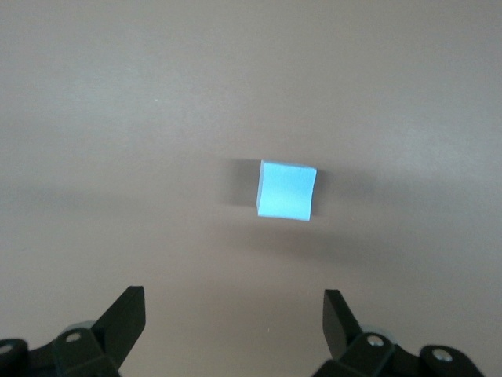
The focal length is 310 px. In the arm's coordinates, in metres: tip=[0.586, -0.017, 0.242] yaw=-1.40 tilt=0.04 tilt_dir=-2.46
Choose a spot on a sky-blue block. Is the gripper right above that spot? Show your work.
Sky-blue block: at (286, 184)
Spot straight below the gripper: (242, 216)
Offset right in the image ≈ 0.051 m
Offset up in the image ≈ 0.047 m
Image right, in the arm's axes = (cos(yaw), sin(yaw)) = (cos(-1.40), sin(-1.40)) = (0.170, -0.985)
Image up, in the arm's axes = (-sin(yaw), cos(yaw)) = (0.985, 0.170)
Move = offset right × image right + offset up × image up = 0.051 × (0.170, -0.985) + 0.047 × (0.985, 0.170) = (0.055, -0.042) m
New position = tip + move = (0.586, -0.017) + (0.055, -0.042) = (0.641, -0.059) m
Distance to move = √(0.055² + (-0.042)²) = 0.069 m
Lined up (within 0.02 m)? 0.069 ≥ 0.02, so no
